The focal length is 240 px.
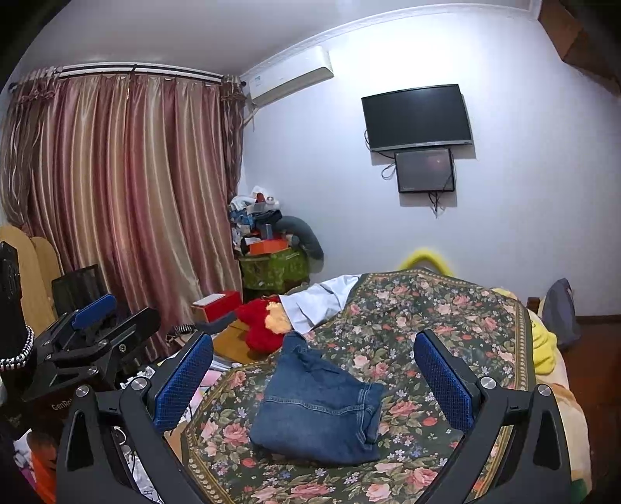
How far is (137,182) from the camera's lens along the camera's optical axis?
1.359 meters

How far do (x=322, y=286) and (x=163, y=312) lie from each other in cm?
126.7

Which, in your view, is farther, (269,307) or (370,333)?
(269,307)

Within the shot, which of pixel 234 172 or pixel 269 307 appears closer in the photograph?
pixel 269 307

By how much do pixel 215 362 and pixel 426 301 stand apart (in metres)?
0.859

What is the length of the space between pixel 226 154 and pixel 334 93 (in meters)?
1.165

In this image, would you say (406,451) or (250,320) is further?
(250,320)

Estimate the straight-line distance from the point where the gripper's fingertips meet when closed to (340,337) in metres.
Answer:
0.627

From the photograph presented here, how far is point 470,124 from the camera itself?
114.2cm

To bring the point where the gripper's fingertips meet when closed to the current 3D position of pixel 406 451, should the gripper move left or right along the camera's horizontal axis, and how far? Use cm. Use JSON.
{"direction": "right", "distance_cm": 16.5}

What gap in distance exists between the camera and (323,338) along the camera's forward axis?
2.379ft

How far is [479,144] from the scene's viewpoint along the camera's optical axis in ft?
3.801

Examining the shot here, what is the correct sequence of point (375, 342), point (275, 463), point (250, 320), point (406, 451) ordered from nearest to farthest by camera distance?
point (406, 451) < point (275, 463) < point (375, 342) < point (250, 320)

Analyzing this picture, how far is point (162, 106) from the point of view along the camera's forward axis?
1415mm

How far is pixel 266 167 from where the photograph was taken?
2.164 metres

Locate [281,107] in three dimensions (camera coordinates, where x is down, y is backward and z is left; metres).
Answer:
(-1.453, -1.902, 0.297)

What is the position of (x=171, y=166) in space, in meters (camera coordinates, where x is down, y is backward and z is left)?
(-0.800, -1.623, 1.183)

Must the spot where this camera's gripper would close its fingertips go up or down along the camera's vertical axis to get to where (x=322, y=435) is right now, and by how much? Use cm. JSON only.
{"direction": "down", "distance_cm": 26.9}

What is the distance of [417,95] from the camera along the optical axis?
48.38 inches

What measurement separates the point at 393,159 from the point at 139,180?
1894 mm

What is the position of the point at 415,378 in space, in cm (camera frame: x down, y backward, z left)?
(28.6, -49.4, -25.0)

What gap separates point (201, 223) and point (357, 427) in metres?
1.935

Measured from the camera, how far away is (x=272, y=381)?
0.480 m

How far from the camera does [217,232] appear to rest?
6.291 ft

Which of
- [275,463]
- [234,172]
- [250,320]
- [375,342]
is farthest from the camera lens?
[234,172]

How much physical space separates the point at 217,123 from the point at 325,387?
7.813ft

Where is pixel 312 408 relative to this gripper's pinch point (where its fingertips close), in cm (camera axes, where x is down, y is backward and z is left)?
(24.9, -27.2, 0.2)
